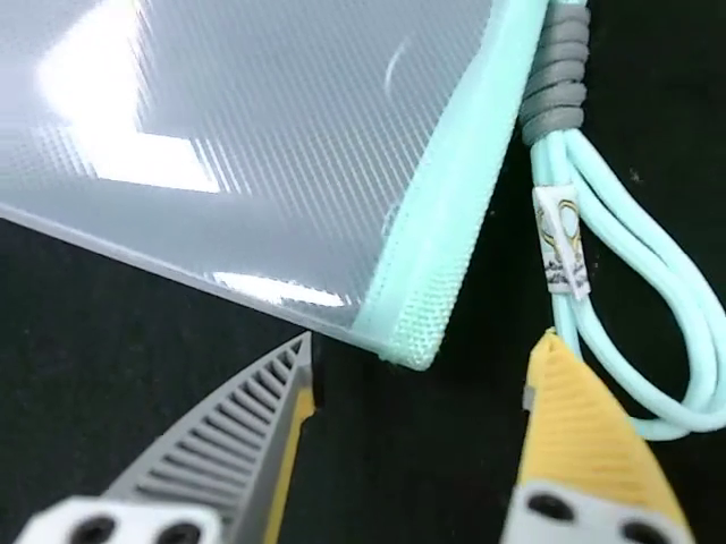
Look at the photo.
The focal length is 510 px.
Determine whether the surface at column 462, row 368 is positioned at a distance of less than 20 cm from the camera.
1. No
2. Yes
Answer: 2. Yes
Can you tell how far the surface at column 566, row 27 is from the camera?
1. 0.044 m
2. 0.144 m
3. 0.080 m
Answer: 2. 0.144 m
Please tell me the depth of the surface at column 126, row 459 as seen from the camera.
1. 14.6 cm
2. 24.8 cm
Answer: 1. 14.6 cm
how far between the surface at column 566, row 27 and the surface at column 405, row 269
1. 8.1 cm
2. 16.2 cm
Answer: 1. 8.1 cm
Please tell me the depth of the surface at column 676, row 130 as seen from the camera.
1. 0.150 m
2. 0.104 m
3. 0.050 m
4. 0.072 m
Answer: 1. 0.150 m
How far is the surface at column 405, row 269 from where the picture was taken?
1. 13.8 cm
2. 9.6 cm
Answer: 1. 13.8 cm
